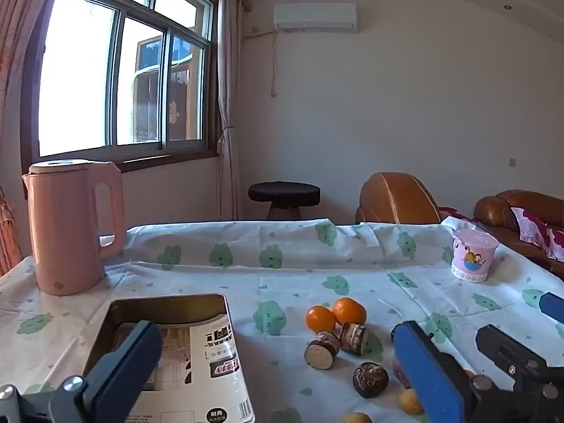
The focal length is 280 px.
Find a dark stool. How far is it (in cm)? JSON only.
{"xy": [286, 197], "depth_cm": 216.2}
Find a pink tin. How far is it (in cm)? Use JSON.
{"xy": [475, 246], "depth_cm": 43.9}
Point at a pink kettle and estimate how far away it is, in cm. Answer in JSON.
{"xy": [68, 251], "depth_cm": 36.7}
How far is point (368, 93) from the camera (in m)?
2.228
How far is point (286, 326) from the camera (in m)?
0.351
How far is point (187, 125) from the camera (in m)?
2.113
